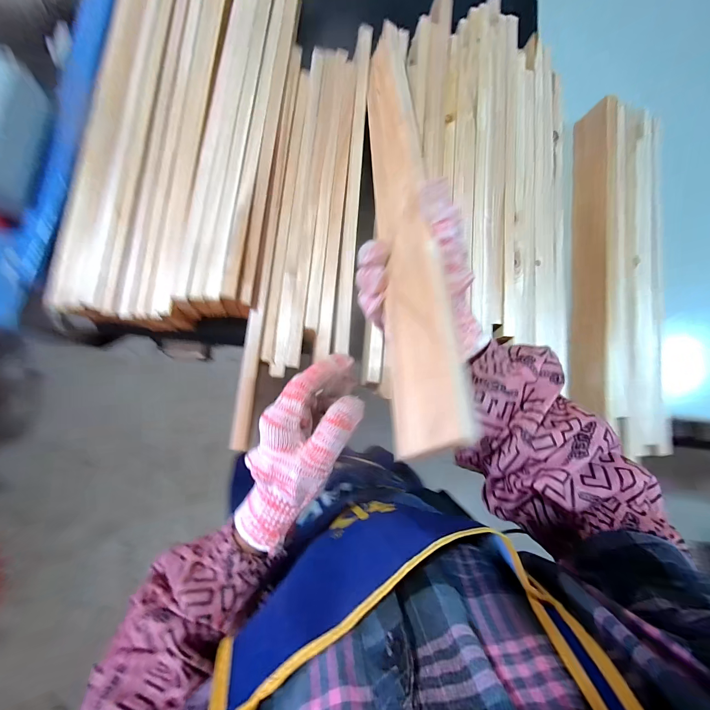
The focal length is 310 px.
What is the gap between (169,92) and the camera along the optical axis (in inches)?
14.92

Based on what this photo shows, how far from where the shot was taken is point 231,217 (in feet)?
1.123

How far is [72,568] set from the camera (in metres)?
1.186

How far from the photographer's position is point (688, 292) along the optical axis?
0.954 meters

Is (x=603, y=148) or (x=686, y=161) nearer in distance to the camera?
(x=603, y=148)

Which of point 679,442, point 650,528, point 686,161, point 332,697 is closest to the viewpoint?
point 332,697

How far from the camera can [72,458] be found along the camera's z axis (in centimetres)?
115.5

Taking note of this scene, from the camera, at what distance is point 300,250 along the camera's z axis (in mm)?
375

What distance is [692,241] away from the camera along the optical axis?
3.139ft

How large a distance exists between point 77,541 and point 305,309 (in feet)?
4.848

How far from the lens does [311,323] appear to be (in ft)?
1.208

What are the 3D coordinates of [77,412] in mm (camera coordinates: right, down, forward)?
(-1031, 213, 1168)

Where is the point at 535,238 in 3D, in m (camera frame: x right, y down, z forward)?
(0.247, -0.160, 0.431)

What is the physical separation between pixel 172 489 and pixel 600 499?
1392 millimetres

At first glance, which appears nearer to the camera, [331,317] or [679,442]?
[331,317]

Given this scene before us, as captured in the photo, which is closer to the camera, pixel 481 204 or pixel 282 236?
pixel 282 236

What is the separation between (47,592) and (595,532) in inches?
68.73

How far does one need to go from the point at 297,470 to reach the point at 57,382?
1.383m

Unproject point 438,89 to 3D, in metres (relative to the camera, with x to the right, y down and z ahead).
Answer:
(0.117, -0.370, 0.437)

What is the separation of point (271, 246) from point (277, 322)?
9.0 cm

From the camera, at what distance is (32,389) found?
3.636 ft

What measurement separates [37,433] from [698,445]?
8.625 ft

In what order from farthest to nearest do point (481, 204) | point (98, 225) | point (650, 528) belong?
point (481, 204), point (98, 225), point (650, 528)
